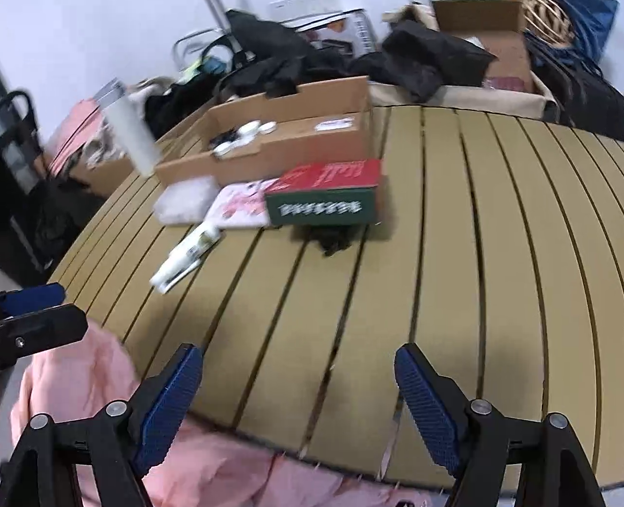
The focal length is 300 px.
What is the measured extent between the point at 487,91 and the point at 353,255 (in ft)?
1.46

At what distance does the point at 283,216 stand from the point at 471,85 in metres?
0.46

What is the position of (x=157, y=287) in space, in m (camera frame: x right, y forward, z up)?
(-0.179, 0.316, -0.039)

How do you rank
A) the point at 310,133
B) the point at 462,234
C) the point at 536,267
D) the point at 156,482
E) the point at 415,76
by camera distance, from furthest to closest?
the point at 415,76
the point at 310,133
the point at 462,234
the point at 536,267
the point at 156,482

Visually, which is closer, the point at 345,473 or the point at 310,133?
the point at 345,473

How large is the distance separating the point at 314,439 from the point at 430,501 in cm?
10.0

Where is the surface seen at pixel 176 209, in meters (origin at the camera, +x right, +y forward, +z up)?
(-0.184, 0.377, 0.062)

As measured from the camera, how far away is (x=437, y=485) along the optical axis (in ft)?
0.47

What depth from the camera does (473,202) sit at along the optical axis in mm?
300

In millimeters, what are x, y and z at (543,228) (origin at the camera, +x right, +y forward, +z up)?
(245, 247, 29)

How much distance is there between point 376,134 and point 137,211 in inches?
17.03

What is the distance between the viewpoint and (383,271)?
0.879 ft

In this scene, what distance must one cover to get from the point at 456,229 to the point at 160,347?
32.4cm

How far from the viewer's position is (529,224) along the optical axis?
25.6 cm

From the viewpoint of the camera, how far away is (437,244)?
0.27 metres

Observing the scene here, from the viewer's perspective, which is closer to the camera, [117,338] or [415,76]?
[117,338]

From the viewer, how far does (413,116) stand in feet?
1.46

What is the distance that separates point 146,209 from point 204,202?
17.5 cm

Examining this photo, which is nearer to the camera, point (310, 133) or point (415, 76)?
point (310, 133)

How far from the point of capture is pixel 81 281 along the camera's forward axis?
0.39 m

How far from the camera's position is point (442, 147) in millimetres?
373

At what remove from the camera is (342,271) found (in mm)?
279

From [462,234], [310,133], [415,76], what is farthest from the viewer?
[415,76]
